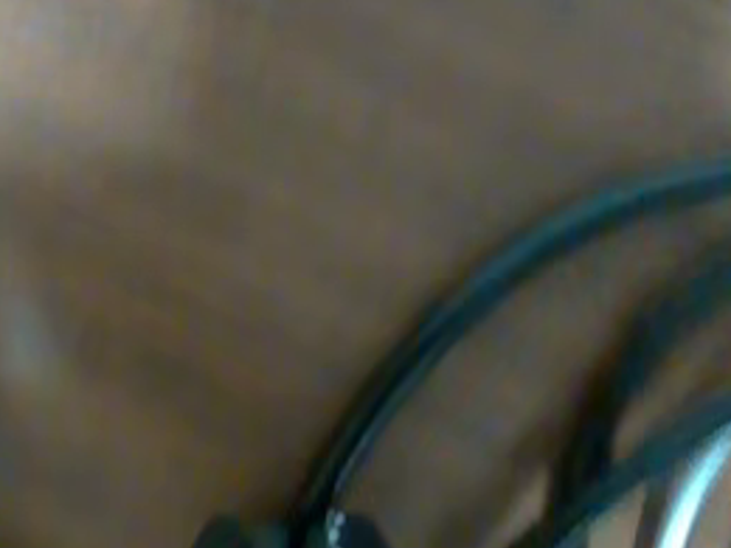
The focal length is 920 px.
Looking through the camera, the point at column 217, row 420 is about ninety-seven millimetres away.
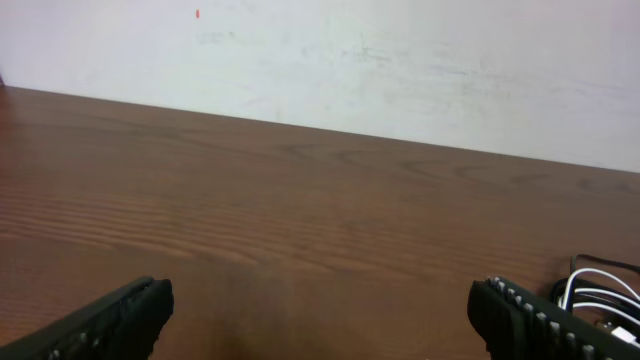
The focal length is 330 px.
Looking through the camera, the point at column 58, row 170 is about three hundred ninety-five millimetres away.
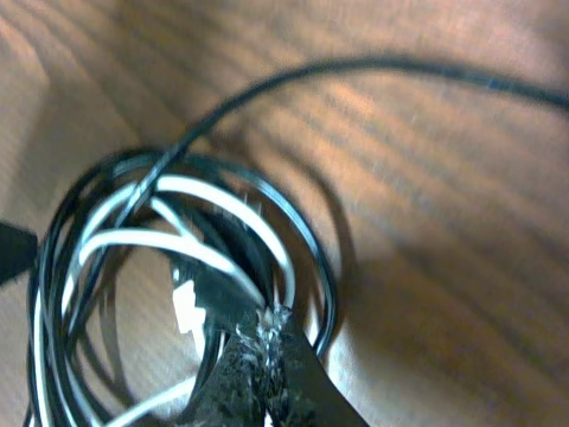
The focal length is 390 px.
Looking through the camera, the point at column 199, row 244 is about one hundred twenty-six millimetres away.
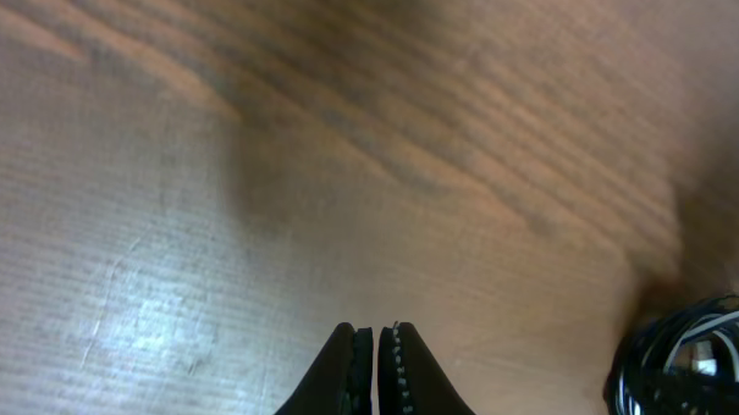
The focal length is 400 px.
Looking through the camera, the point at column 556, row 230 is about two hundred thirty-four millimetres away.
